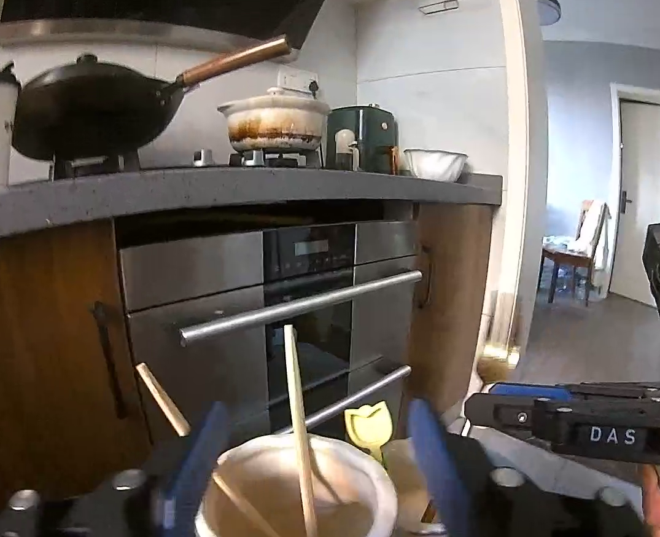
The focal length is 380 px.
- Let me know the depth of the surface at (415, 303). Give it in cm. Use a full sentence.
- Looking through the camera, the surface at (415, 303) is about 84.8 centimetres away.
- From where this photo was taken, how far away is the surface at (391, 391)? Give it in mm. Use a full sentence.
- The surface at (391, 391) has a depth from the camera of 832 millimetres.
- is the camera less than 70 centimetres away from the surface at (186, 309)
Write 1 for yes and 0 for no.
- 1
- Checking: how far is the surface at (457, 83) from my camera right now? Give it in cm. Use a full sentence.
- From the lens, the surface at (457, 83) is about 110.2 centimetres away.
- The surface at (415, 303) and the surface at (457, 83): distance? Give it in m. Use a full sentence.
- The vector from the surface at (415, 303) to the surface at (457, 83) has a length of 0.776 metres.
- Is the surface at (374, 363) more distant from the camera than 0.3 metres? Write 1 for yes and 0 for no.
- 1
